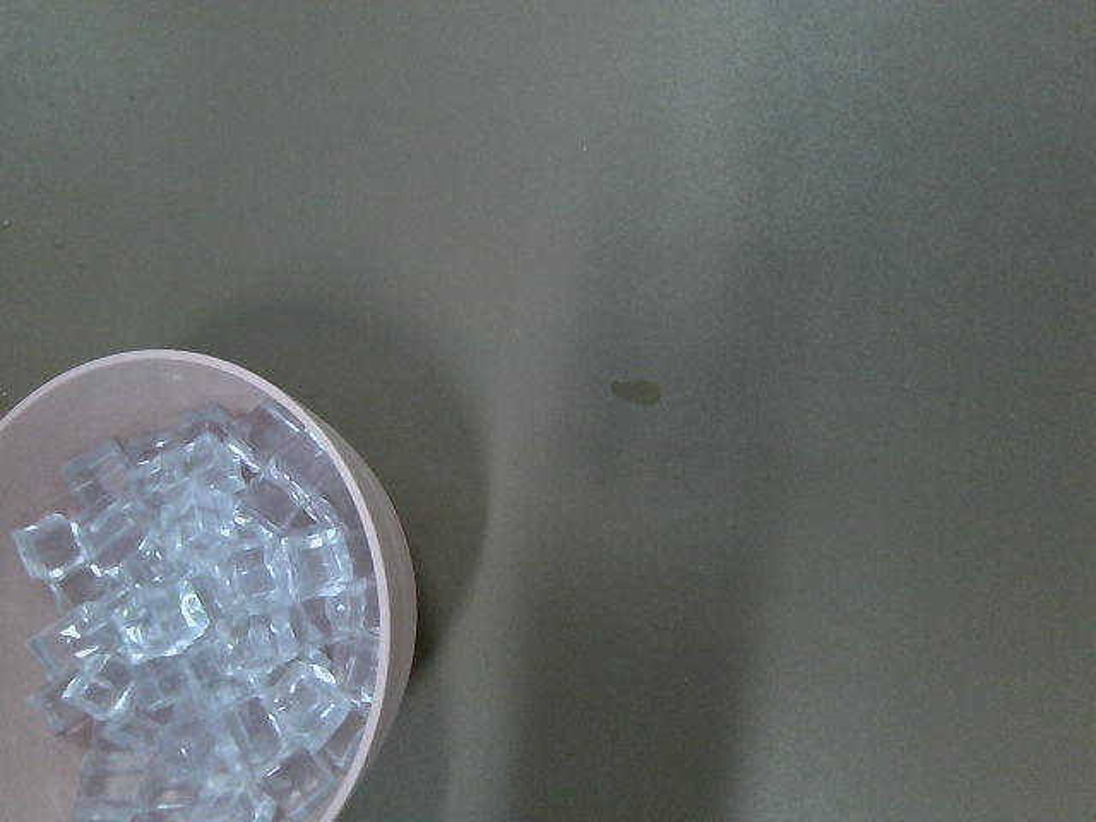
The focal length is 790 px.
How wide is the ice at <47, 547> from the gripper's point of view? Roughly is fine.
0.02 m

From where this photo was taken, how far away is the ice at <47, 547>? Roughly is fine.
0.34 m

